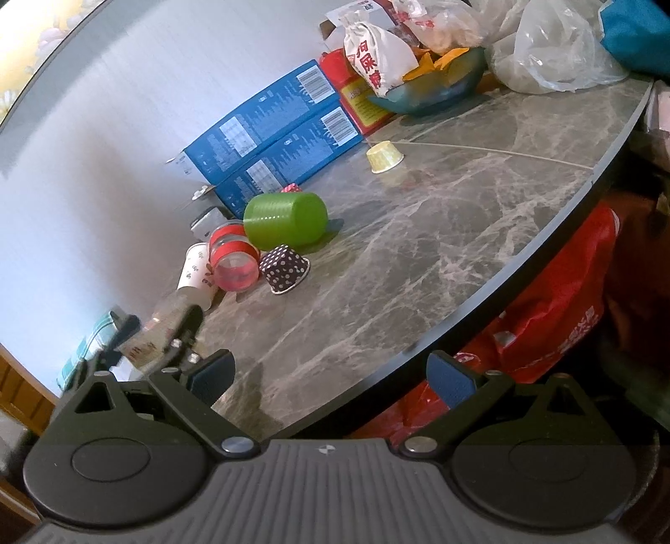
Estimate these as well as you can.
[request] Which vertical direction in the frame gets the small yellow cup seen at x=384, y=157 over to the white paper cup seen at x=197, y=278?
Options: down | up
[reply] down
[request] To reach the small yellow cup seen at x=384, y=157, which way would the red bag seen at x=545, y=327 need to slide across the image, right or left?
Options: left | right
[reply] left
[request] The spot occupied by the green cup seen at x=287, y=226 is where the white paper cup seen at x=197, y=278 needs to end up; what move in the camera's left/right, up/down and forward/back directions gets it there?
Options: right 0.131m, up 0.056m and back 0.060m | left 0.131m, down 0.056m and back 0.060m | left 0.131m, up 0.056m and back 0.060m | right 0.131m, down 0.056m and back 0.060m
[reply] right 0.131m, up 0.056m and back 0.060m
[request] Someone wants to drag the red bag seen at x=545, y=327 to the dotted cup seen at x=285, y=268. Do they drag it right or left in the picture?
Options: right | left
[reply] left
[request] Ignoring left and right, is the red bag seen at x=545, y=327 up or down from the small yellow cup seen at x=384, y=157 in the picture?
Options: down | up
[reply] down
